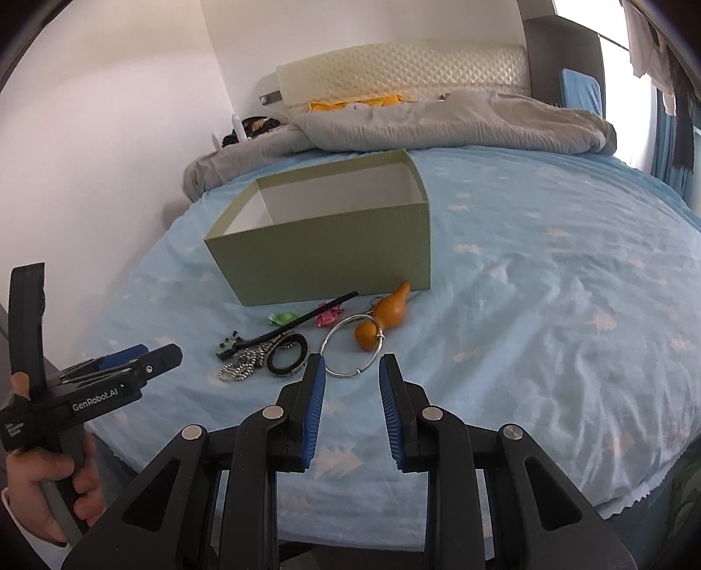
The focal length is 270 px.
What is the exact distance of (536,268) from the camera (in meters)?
0.269

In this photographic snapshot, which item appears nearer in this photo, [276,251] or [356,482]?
[356,482]

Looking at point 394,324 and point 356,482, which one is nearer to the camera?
point 356,482

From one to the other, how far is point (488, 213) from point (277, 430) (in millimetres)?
421

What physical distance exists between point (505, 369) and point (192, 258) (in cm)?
54.5

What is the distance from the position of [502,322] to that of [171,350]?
293 millimetres

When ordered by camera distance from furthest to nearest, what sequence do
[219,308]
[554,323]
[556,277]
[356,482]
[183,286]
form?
[183,286]
[219,308]
[556,277]
[554,323]
[356,482]

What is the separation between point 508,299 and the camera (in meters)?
0.249

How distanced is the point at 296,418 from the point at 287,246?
0.210 metres

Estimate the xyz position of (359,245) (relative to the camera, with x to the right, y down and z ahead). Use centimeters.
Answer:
(1.1, -4.5, 25.6)

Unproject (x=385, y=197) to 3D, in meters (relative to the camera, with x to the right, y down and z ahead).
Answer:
(0.059, -0.146, 0.398)

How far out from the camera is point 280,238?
10.05 inches

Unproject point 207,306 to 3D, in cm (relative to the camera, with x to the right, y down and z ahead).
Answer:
(-20.2, 2.0, 35.1)

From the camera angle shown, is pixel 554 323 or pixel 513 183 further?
pixel 513 183

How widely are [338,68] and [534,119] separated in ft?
4.243

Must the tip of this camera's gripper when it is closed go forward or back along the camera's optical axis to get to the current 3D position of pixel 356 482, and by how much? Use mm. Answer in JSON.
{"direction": "forward", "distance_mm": 31}

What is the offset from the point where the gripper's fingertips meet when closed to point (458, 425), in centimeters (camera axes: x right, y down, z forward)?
(3.2, 0.3, -6.1)

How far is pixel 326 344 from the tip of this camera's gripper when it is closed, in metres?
0.134

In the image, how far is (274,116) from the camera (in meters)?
1.632

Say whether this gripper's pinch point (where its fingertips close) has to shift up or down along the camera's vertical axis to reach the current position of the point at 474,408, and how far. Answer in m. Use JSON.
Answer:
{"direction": "down", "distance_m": 0.053}

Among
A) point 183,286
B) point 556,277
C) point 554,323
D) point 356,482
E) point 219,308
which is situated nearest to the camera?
point 356,482

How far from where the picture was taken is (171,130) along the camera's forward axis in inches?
42.61

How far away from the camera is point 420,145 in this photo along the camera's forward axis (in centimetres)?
65.5

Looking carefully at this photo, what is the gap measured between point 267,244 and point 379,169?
0.209 m

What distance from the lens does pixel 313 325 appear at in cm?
28.4

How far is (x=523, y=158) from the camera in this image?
1.695 ft

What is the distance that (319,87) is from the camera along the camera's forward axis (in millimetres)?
1402
